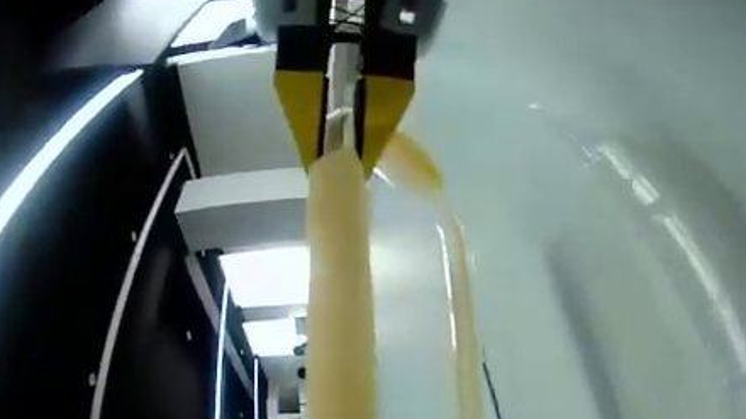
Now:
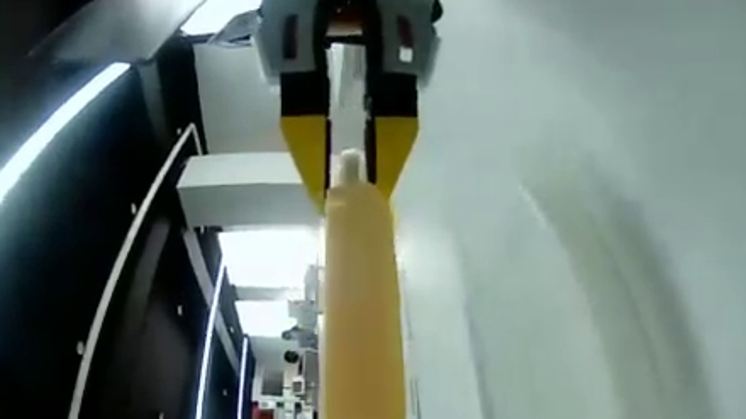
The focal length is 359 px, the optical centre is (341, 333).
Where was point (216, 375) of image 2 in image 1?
[230, 398]
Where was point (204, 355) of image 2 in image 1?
[216, 378]
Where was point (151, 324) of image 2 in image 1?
[162, 351]
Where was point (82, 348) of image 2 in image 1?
[94, 378]
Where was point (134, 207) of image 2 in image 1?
[135, 234]
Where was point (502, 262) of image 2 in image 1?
[592, 217]
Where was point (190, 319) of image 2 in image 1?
[200, 344]
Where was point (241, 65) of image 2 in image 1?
[233, 86]
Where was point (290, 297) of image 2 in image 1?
[297, 314]
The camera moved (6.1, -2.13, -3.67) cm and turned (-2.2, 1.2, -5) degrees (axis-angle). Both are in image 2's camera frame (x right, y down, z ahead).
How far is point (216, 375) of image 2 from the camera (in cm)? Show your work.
Same point in image 1: (230, 398)
Lens distortion: small
Without the rotation = (230, 398) rotated by (2.2, -1.2, 5) degrees = (218, 374)
Shift in x = 218 - 216 = 2 px, too small to triangulate
Depth by eye ≈ 582.4 cm
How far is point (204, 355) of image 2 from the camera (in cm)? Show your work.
Same point in image 1: (216, 378)
Lens distortion: too large to triangulate
Depth by eye ≈ 550.3 cm
